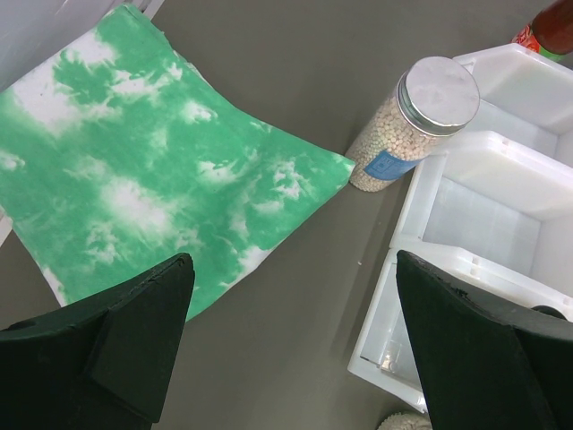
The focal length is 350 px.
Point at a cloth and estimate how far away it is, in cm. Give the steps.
Pixel: (134, 170)
Edge pixels: (47, 61), (246, 275)
Apparent span = √((246 - 47)² + (275 - 61)²) = 292 px
Actual span ≈ 26.4 cm
Depth = focal length × actual span / apparent span = 350 × 26.4 / 292 = 31.6 cm
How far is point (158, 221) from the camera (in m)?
0.31
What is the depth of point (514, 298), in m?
0.29
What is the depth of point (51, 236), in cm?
28.8
